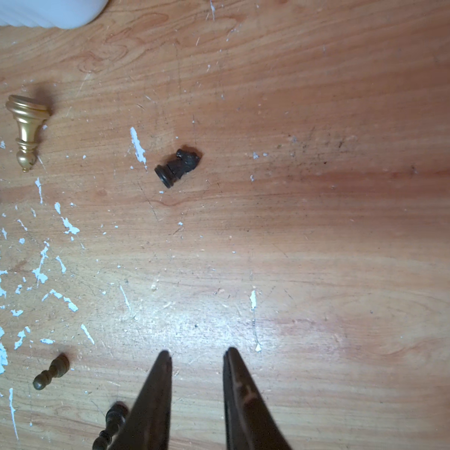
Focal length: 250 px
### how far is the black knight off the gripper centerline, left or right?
Left by 16 mm

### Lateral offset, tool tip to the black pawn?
Left by 73 mm

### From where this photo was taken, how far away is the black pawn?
208 mm

